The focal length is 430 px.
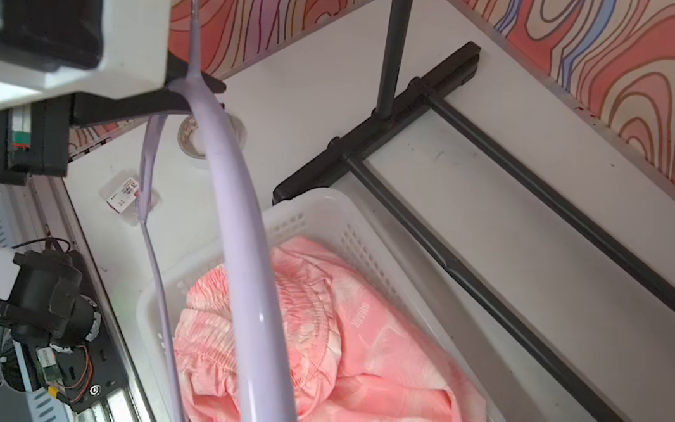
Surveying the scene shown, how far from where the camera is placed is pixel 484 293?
53.7cm

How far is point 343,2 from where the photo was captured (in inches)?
32.88

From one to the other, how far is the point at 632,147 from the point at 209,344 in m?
0.642

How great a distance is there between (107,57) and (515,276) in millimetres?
549

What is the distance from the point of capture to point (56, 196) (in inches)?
23.34

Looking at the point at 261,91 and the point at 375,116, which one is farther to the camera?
the point at 261,91

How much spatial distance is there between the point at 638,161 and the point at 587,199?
0.108 m

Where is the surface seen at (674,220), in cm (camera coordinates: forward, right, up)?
(61.0, 42.4, -1.5)

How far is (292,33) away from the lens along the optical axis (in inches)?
31.93

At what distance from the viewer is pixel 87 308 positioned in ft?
1.579

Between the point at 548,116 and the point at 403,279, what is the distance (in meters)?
0.391

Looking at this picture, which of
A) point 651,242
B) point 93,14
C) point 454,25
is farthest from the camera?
point 454,25

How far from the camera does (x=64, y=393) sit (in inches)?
17.85

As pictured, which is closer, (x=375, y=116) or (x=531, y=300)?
(x=531, y=300)

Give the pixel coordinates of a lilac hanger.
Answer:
(251, 294)

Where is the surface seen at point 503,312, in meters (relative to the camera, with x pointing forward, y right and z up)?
(0.527, 0.192, -0.114)

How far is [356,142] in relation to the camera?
2.004 feet

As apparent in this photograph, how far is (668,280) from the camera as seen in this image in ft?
1.869
